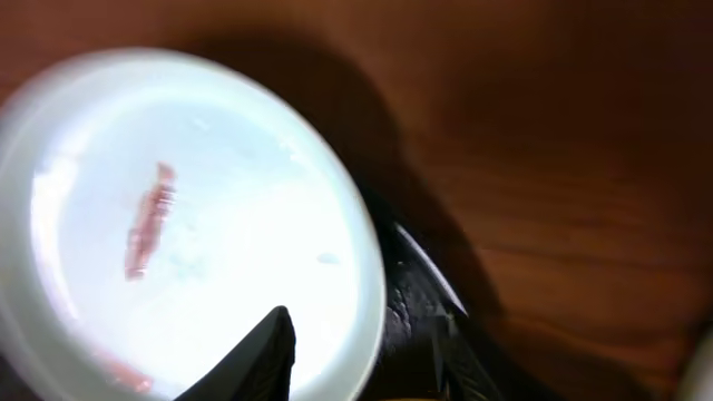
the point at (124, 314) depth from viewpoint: 7.3 inches
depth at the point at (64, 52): 7.0 inches
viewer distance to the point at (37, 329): 7.4 inches
